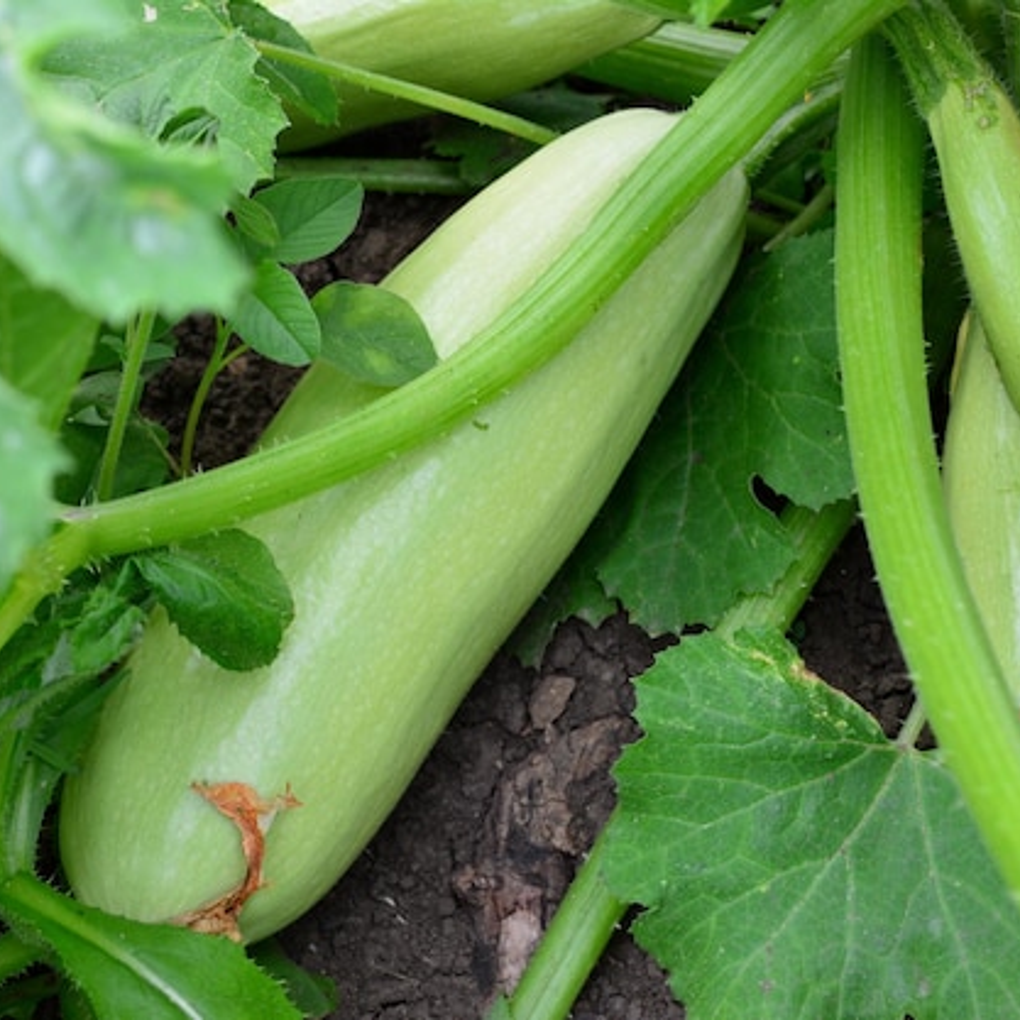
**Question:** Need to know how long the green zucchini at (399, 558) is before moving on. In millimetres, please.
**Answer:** 242 mm

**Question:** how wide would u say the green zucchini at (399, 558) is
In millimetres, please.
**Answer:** 78 mm

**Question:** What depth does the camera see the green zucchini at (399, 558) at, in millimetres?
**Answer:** 712 mm

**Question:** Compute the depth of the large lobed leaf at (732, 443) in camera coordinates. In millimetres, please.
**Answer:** 759 mm

